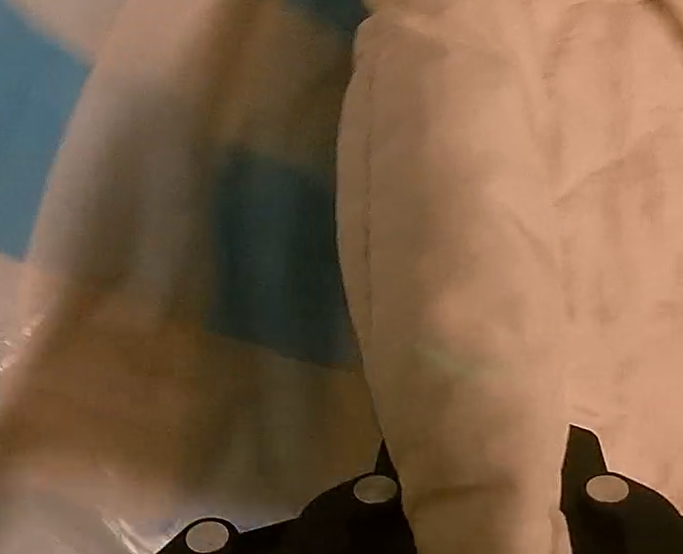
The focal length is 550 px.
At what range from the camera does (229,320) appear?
148 millimetres

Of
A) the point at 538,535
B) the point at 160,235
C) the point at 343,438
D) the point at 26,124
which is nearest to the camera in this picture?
the point at 538,535

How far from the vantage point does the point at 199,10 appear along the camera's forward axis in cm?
13.7

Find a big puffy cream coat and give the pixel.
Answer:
[573,165]

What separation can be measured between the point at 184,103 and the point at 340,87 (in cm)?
5.5

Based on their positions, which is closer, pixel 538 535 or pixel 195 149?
pixel 538 535

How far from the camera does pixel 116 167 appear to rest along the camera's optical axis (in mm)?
127

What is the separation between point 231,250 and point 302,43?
68 mm

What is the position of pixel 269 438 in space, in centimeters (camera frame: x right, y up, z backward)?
(-2.2, -4.6, -15.4)

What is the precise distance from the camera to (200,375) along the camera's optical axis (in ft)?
0.47

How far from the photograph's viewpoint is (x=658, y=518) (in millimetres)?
77

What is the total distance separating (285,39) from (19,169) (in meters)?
0.09

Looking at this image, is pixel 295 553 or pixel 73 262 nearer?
pixel 295 553

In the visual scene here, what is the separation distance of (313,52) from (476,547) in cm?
14.6

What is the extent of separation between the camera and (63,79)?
114 millimetres

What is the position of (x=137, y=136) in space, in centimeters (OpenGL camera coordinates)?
(-5.4, 3.4, -13.0)

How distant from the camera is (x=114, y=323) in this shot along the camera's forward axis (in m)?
0.13

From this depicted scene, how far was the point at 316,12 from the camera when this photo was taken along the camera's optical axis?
0.17 metres
